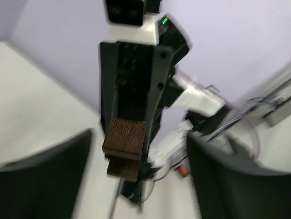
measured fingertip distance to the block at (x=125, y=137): 0.012 meters
